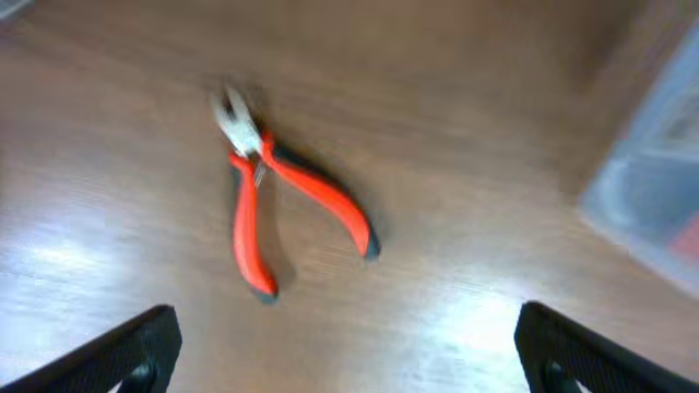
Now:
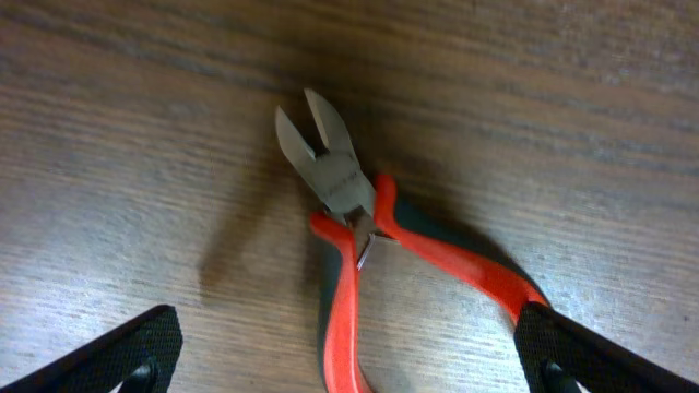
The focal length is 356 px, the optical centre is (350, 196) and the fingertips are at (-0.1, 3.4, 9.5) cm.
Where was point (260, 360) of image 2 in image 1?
[200, 247]
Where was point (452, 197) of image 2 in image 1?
[313, 151]
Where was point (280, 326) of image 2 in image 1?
[212, 225]
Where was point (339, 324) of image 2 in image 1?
[243, 217]
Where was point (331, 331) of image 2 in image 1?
[238, 222]
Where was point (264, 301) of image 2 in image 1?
[204, 208]
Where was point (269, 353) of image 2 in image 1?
[206, 243]
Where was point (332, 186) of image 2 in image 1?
[240, 138]
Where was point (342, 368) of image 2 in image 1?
[246, 246]
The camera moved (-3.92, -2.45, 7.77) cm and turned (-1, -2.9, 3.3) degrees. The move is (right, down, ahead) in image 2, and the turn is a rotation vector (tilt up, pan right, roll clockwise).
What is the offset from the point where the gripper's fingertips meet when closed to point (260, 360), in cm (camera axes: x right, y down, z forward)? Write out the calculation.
Match in image 1: (200, 247)
Lens distortion: small
With the camera's turn undone = (200, 247) rotated by (1, 2.9, -3.3) degrees = (224, 248)
Disparity in y = 248 - 360 = -112 px
Pixels from centre = 248 - 196 = 52 px
Depth = (focal length * move down - pixels from centre * move ahead) / disparity = (356 * (-2.45) - 52 * 7.77) / (-112) = (-872.2 - 404.04) / (-112) = -1276.24 / (-112) = 11.4 cm
Right of the camera = (x - centre x) * depth / focal length = (260 - 350) * 11.4 / 356 = -2.9 cm
Down from the camera = (y - centre y) * depth / focal length = (360 - 196) * 11.4 / 356 = 5.3 cm
Offset = (right, down, depth) - fingertips = (-2.9, 5.3, 11.4) - (-0.1, 3.4, 9.5) = (-2.8, 1.9, 1.9) cm
If I closed now, would that point be between the fingertips? no
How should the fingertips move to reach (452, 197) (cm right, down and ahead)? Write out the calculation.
Match in image 1: (313, 151)
Lens distortion: small
With the camera's turn undone = (313, 151) rotated by (1, 2.9, -3.3) degrees = (328, 147)
Disparity in x = 328 - 452 = -124 px
Pixels from centre = 328 - 350 = -22 px
Depth = (focal length * move right - pixels from centre * move ahead) / disparity = (356 * (-3.92) - (-22) * 7.77) / (-124) = (-1395.52 - (-170.94)) / (-124) = -1224.58 / (-124) = 9.9 cm
Right of the camera = (x - centre x) * depth / focal length = (452 - 350) * 9.9 / 356 = 2.8 cm
Down from the camera = (y - centre y) * depth / focal length = (197 - 196) * 9.9 / 356 = 0.0 cm
Offset = (right, down, depth) - fingertips = (2.8, 0.0, 9.9) - (-0.1, 3.4, 9.5) = (2.9, -3.4, 0.4) cm
If I closed now, would that point be between the fingertips? no
